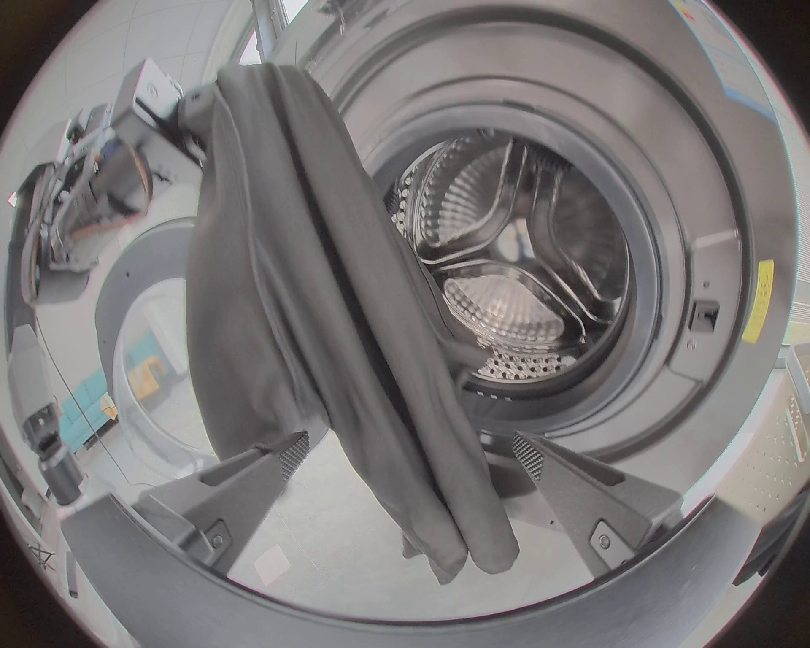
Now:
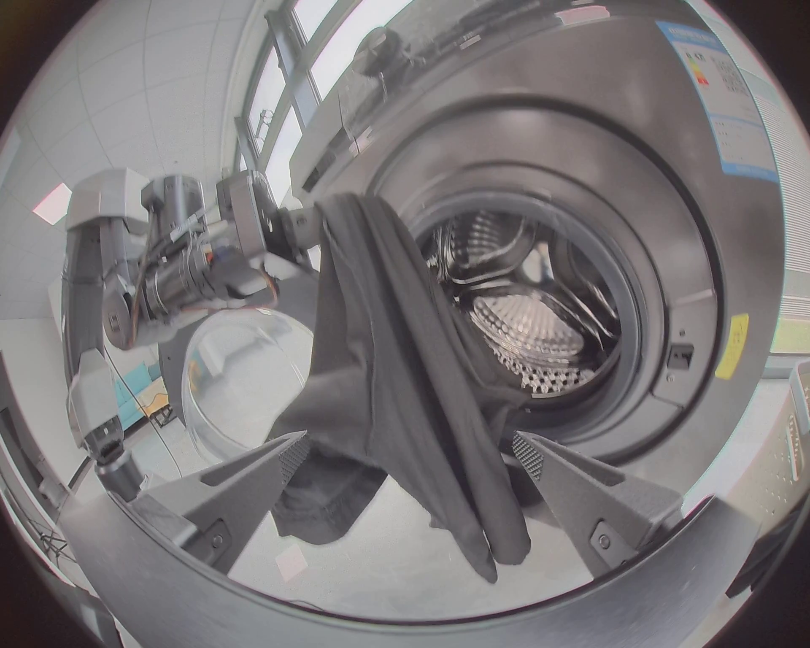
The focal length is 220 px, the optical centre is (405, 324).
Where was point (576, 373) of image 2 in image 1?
[556, 359]
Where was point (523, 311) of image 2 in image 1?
[498, 294]
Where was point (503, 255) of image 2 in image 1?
[477, 229]
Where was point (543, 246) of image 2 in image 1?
[521, 222]
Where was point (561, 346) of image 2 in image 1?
[539, 331]
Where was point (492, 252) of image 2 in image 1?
[465, 228]
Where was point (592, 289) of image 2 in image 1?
[575, 266]
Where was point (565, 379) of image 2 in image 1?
[545, 365]
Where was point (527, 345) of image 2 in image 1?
[502, 331]
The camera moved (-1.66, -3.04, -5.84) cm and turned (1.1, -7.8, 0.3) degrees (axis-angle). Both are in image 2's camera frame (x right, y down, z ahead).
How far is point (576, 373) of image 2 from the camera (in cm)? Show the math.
Match in image 1: (556, 359)
Lens distortion: too large to triangulate
Depth ≈ 42.2 cm
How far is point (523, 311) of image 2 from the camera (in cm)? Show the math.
Match in image 1: (498, 294)
Lens distortion: too large to triangulate
Depth ≈ 49.4 cm
